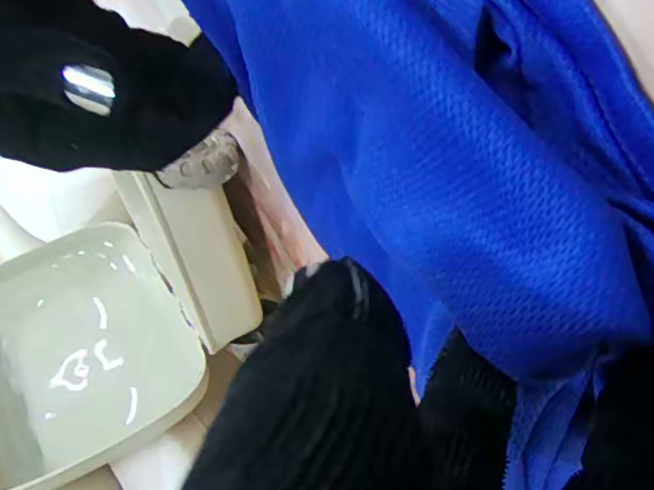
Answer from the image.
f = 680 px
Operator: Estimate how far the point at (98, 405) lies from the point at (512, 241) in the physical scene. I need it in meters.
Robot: 0.596
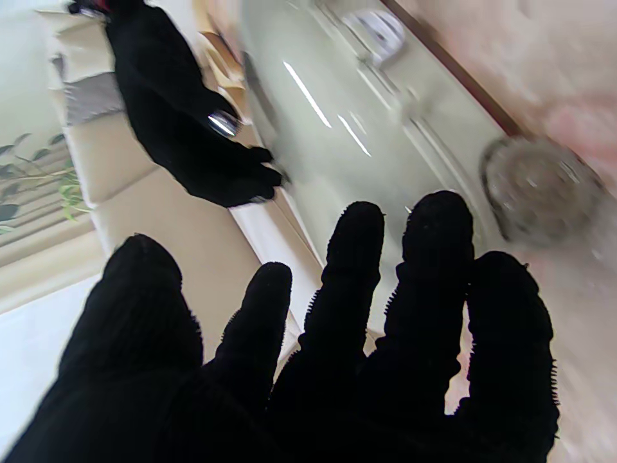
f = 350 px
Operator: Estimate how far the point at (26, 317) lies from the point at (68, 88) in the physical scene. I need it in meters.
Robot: 0.543
